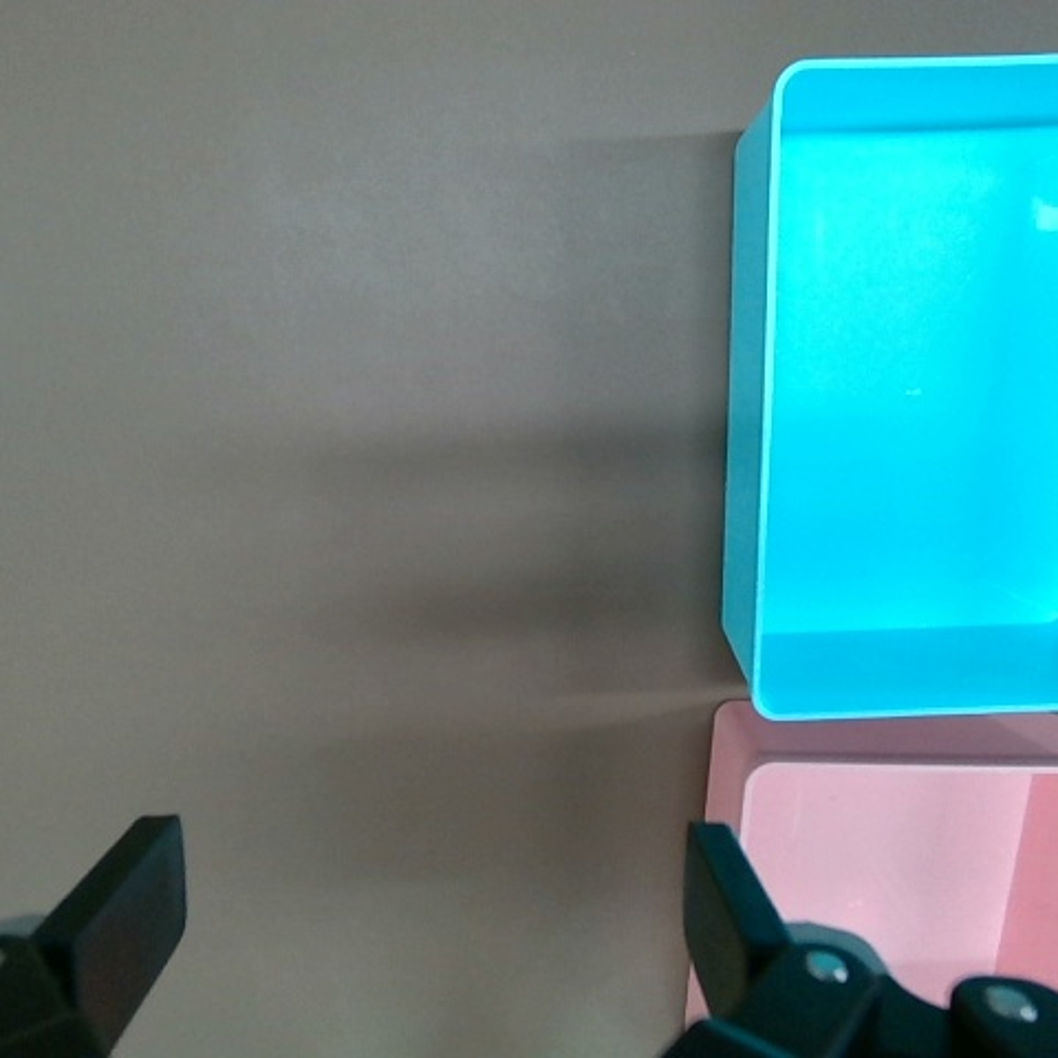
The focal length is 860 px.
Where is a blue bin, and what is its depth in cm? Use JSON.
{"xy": [962, 534], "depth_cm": 53.3}
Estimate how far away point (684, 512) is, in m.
0.53
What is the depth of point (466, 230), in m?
0.49
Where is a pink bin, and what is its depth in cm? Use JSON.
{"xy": [975, 843], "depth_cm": 58.4}
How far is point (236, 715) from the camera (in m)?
0.56
